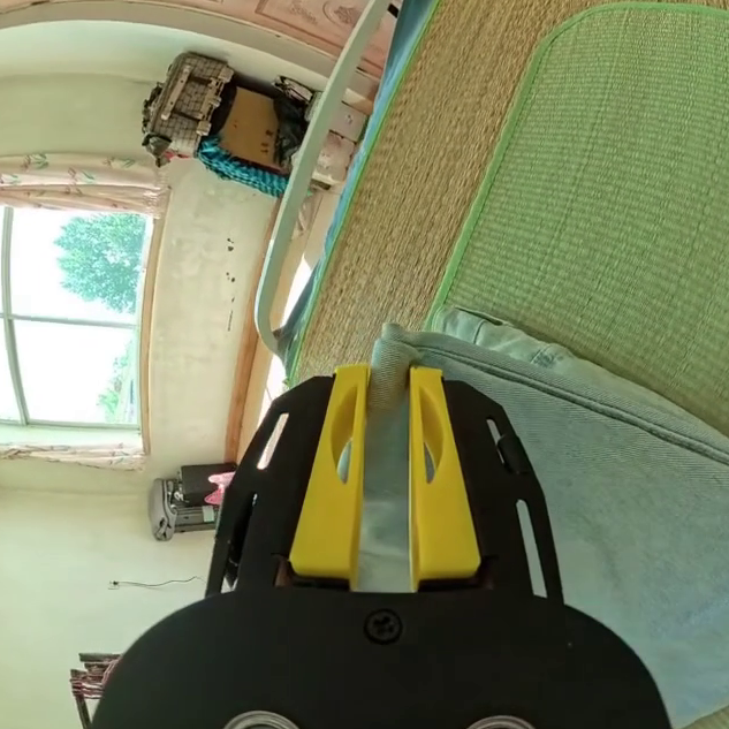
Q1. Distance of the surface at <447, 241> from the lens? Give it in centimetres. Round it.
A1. 35

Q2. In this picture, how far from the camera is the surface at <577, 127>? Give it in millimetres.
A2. 212

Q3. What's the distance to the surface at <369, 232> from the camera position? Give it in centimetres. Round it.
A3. 49

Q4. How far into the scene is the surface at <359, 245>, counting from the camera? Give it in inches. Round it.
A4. 20

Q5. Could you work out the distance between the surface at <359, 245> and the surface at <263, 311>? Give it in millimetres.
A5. 261

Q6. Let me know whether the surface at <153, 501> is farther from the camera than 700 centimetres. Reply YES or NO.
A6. NO.

